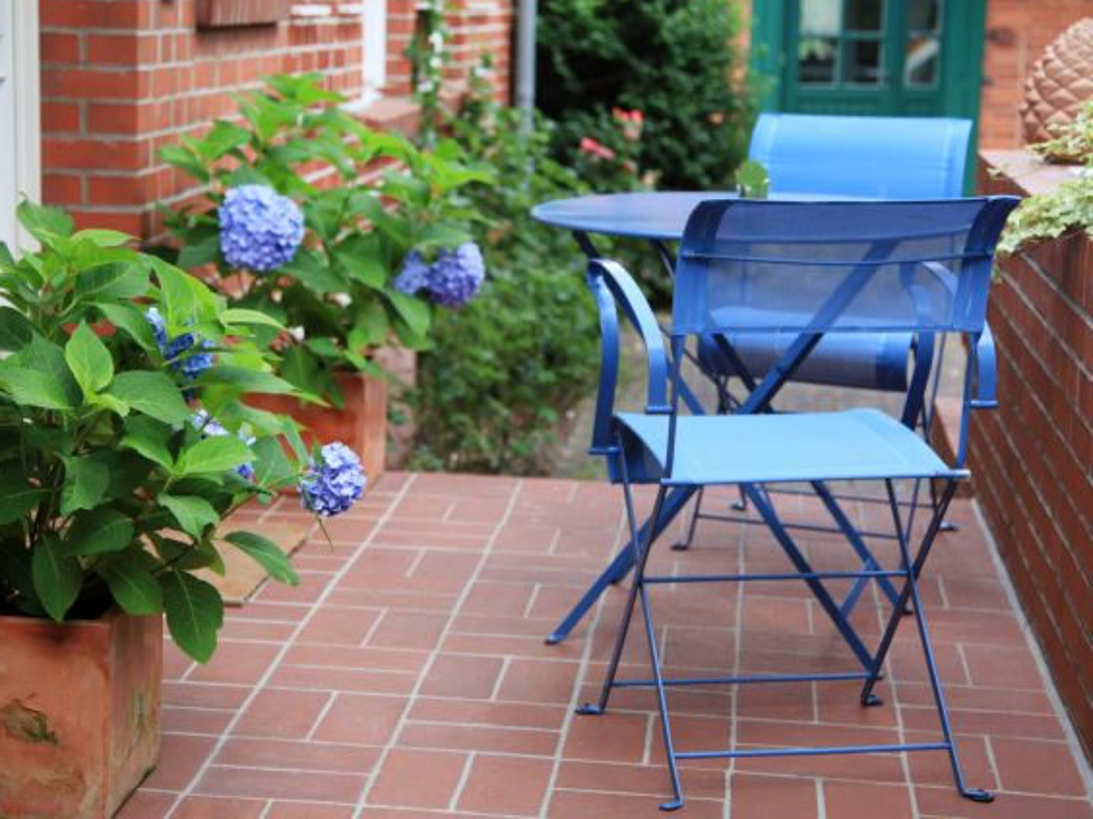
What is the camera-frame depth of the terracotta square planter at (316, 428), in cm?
527.7
